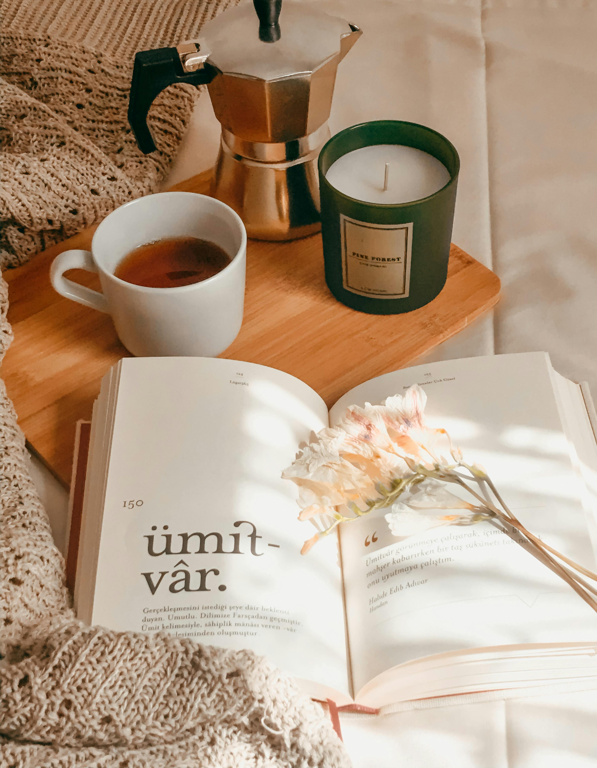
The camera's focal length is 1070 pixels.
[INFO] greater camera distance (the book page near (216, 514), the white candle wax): The white candle wax
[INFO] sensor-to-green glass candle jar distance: 596 mm
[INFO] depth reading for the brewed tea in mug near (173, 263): 640 mm
